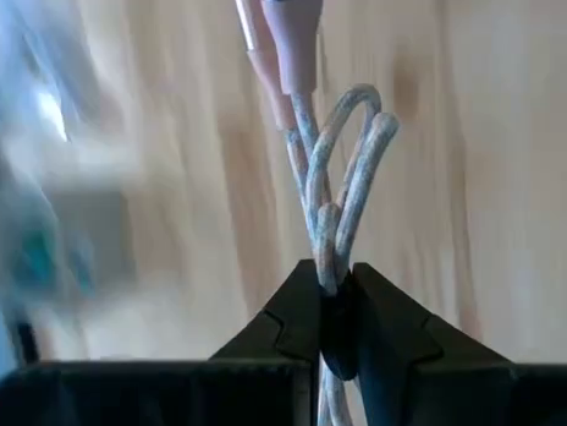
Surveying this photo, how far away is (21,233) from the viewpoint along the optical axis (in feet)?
1.454

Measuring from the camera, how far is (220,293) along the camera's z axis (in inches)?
13.66

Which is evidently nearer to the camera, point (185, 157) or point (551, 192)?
point (551, 192)

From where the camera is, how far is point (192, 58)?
12.33 inches

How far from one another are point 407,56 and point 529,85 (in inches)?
2.85

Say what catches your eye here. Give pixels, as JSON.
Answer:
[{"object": "bundled cable", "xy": [328, 267]}, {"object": "whitish braided USB cable", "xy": [335, 154]}]

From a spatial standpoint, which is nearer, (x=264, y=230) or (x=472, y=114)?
(x=472, y=114)

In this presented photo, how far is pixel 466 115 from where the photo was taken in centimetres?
23.8

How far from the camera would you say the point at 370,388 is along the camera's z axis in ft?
0.246

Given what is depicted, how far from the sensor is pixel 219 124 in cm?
31.4

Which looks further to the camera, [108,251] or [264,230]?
[108,251]

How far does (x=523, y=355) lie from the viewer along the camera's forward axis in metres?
0.250

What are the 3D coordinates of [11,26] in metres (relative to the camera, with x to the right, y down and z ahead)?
(-0.259, -0.178, 0.387)

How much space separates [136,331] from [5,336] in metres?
0.214

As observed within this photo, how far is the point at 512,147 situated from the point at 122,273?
1.151 feet

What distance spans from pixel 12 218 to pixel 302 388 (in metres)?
0.503

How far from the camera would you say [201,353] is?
371 mm

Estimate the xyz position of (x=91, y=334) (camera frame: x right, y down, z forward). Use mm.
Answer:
(-209, 133, 435)
